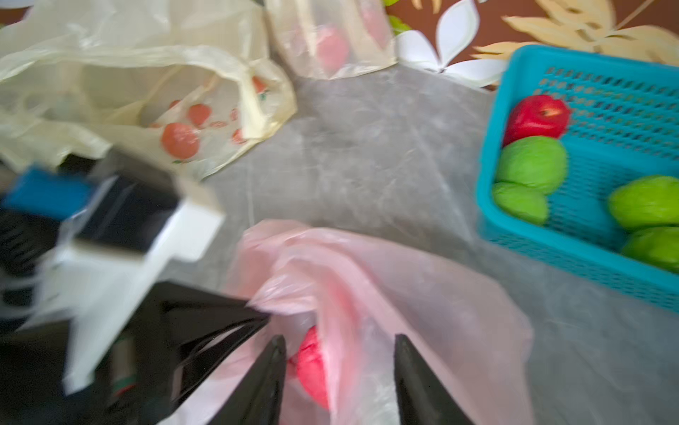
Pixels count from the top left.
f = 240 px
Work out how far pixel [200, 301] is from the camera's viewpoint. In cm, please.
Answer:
Looks like 15.5 centimeters.
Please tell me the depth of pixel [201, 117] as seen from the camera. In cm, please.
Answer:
Looks like 45.7 centimeters.
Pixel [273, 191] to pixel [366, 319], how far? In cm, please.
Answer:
Estimated: 25.2 centimeters.
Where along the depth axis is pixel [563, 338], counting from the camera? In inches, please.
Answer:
Roughly 10.4 inches from the viewpoint.
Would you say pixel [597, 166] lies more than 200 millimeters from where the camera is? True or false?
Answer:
true
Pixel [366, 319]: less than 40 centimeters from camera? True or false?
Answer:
true
